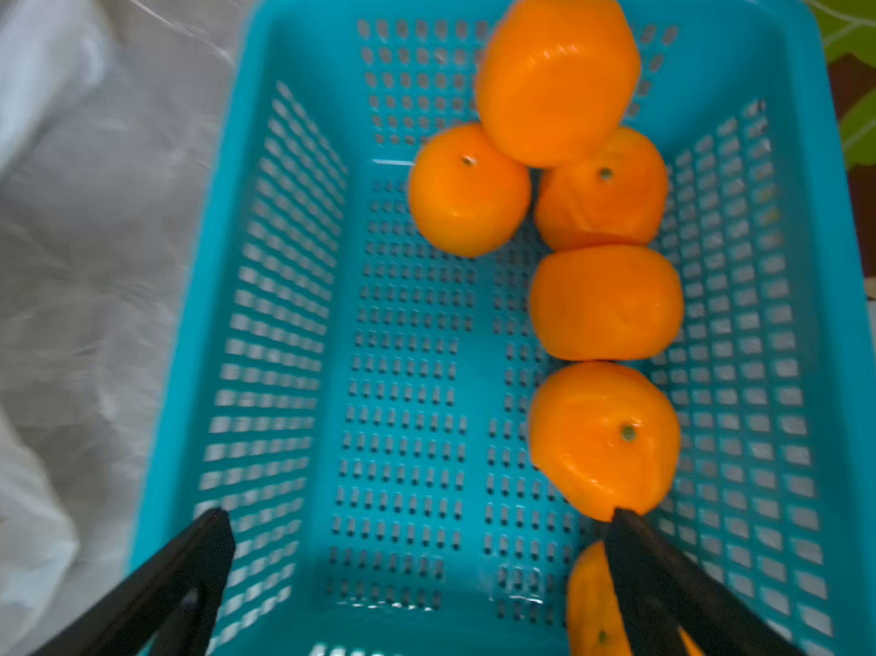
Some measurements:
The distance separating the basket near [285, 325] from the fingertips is 0.14 metres.
